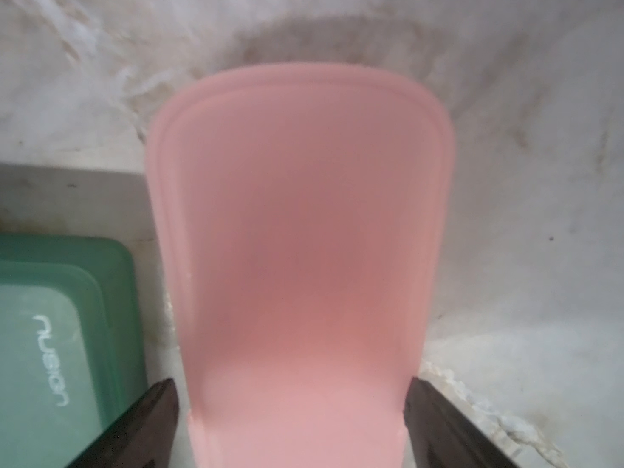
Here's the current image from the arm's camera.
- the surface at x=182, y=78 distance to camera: 7.3 cm
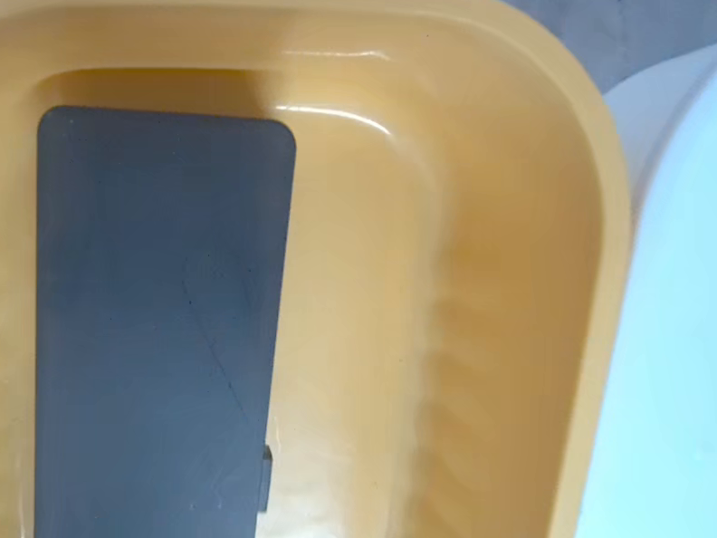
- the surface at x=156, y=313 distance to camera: 15.2 cm
